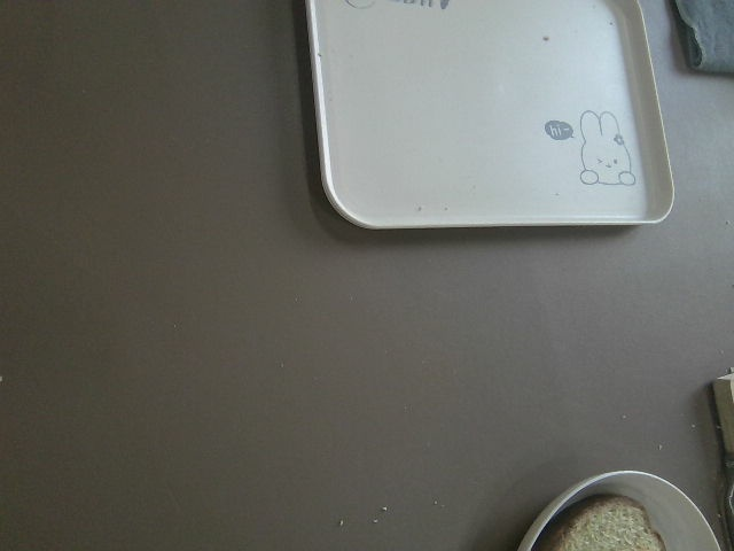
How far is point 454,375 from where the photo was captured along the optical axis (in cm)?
35.6

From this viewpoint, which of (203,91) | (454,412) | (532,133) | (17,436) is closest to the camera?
(17,436)

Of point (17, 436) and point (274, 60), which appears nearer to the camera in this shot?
point (17, 436)

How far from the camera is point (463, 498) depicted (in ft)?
1.133

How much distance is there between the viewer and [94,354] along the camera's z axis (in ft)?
0.913

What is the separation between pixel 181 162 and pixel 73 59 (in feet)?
0.261

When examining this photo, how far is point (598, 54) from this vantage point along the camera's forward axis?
45.3 centimetres

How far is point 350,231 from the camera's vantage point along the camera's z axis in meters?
0.343

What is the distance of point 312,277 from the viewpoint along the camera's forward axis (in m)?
0.329

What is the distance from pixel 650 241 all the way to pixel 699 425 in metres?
0.155

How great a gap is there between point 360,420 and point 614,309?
0.743ft

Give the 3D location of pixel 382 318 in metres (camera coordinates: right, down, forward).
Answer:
(0.010, 0.026, 0.343)

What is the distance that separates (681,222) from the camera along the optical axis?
1.519 feet

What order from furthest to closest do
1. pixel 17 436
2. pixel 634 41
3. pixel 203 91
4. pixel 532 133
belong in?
pixel 634 41
pixel 532 133
pixel 203 91
pixel 17 436

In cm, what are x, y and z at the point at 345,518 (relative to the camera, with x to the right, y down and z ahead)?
(-1.3, 14.1, 31.5)

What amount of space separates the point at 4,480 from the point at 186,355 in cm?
10.1

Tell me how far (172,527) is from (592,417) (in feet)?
0.961

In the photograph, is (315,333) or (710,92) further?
(710,92)

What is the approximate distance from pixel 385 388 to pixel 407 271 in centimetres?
7.8

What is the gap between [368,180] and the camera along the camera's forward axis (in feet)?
1.157

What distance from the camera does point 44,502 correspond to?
260 mm

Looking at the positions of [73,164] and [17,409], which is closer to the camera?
[17,409]

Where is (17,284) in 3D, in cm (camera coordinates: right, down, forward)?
(-17.7, 0.3, 27.0)
